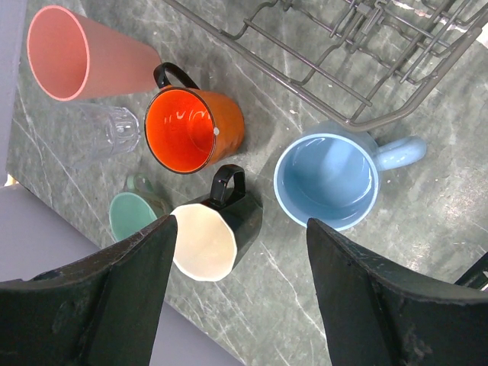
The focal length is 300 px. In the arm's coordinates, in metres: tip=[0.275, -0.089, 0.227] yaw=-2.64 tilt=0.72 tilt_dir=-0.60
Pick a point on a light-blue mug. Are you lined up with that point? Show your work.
Light-blue mug: pixel (328, 173)
Spot straight below the gripper: (316, 160)
Offset right in the picture ≈ 0.013 m
Offset up in the picture ≈ -0.015 m
Picture right, in the arm's axes = (cos(yaw), sin(yaw)) = (cos(-2.64), sin(-2.64)) = (-0.877, -0.481)
Picture up, in the arm's axes = (-sin(yaw), cos(yaw)) = (0.481, -0.877)
Move = offset right · picture right + offset up · picture up = 0.013 · (-0.877, -0.481) + (-0.015) · (0.481, -0.877) = (-0.019, 0.007) m
Goal = tip + move = (0.275, -0.089) + (-0.019, 0.007) = (0.256, -0.082) m
Length of the move = √((-0.019)² + 0.007²) = 0.02025 m
Lined up (within 0.02 m)? 0.02025 ≥ 0.02, so no
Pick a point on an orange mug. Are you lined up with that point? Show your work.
Orange mug: pixel (194, 125)
Spot straight below the gripper: (316, 160)
Offset right in the picture ≈ -0.158 m
Offset up in the picture ≈ 0.038 m
Picture right, in the arm's axes = (cos(yaw), sin(yaw)) = (cos(-2.64), sin(-2.64)) = (-0.877, -0.481)
Picture up, in the arm's axes = (-sin(yaw), cos(yaw)) = (0.481, -0.877)
Move = offset right · picture right + offset up · picture up = -0.158 · (-0.877, -0.481) + 0.038 · (0.481, -0.877) = (0.157, 0.043) m
Goal = tip + move = (0.275, -0.089) + (0.157, 0.043) = (0.432, -0.046) m
Length of the move = √(0.157² + 0.043²) = 0.163 m
Lined up (within 0.02 m)? 0.163 ≥ 0.02, so no
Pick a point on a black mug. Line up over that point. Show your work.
Black mug: pixel (219, 224)
Spot straight below the gripper: (316, 160)
Offset right in the picture ≈ -0.072 m
Offset up in the picture ≈ -0.051 m
Picture right, in the arm's axes = (cos(yaw), sin(yaw)) = (cos(-2.64), sin(-2.64)) = (-0.877, -0.481)
Picture up, in the arm's axes = (-sin(yaw), cos(yaw)) = (0.481, -0.877)
Move = offset right · picture right + offset up · picture up = -0.072 · (-0.877, -0.481) + (-0.051) · (0.481, -0.877) = (0.039, 0.079) m
Goal = tip + move = (0.275, -0.089) + (0.039, 0.079) = (0.314, -0.010) m
Length of the move = √(0.039² + 0.079²) = 0.088 m
Lined up to begin with (within 0.02 m)? 0.088 ≥ 0.02, so no
